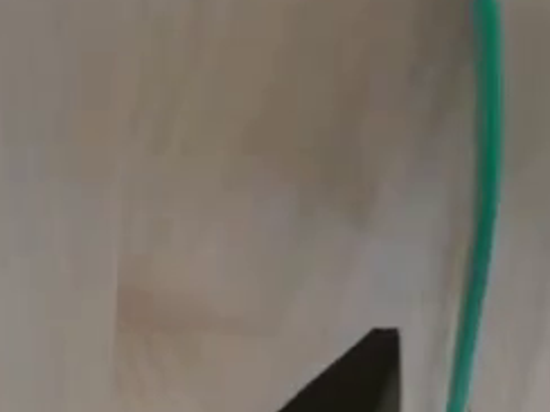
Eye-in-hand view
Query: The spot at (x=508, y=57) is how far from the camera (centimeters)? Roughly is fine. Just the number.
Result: 11
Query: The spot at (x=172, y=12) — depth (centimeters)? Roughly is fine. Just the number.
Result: 11
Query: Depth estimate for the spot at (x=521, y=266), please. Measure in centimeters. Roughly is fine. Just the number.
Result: 13
